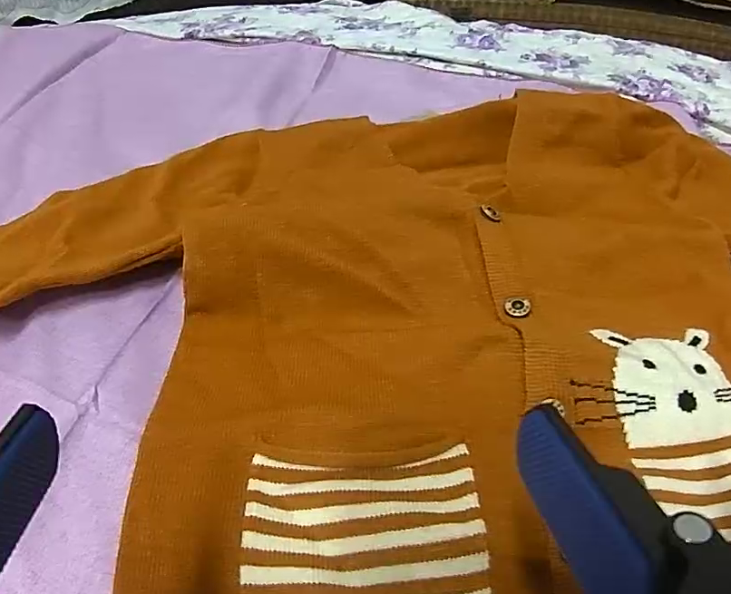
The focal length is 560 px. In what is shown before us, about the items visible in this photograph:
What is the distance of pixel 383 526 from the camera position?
0.181 metres

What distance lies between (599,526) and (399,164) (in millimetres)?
294

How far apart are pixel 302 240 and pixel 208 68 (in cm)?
27.6

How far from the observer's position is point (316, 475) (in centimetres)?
19.6

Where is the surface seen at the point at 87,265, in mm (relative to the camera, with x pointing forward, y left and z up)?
(252, 137, 15)

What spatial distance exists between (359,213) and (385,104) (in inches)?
6.50

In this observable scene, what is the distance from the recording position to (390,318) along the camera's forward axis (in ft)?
0.846

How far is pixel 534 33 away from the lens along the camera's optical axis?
1.605ft

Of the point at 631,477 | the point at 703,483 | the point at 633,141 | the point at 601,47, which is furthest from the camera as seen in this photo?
the point at 601,47

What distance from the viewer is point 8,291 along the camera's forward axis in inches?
9.11

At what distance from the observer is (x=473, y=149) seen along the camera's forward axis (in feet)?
1.163

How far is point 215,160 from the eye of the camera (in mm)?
350

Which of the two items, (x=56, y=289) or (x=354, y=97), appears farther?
(x=354, y=97)

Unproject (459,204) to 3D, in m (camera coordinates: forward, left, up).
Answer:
(0.298, -0.052, 0.049)

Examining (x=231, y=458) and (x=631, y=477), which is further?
(x=231, y=458)

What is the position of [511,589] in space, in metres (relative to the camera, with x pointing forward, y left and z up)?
(0.164, -0.051, -0.097)

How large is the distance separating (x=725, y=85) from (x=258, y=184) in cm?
46.4

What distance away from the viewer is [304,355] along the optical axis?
9.48 inches

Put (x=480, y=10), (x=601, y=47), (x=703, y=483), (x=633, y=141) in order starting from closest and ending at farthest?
(x=703, y=483)
(x=633, y=141)
(x=601, y=47)
(x=480, y=10)

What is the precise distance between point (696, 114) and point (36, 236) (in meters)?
0.505

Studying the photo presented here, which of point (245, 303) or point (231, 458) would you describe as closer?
point (231, 458)

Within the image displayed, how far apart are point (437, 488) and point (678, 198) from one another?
270mm

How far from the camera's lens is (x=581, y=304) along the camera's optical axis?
0.263m
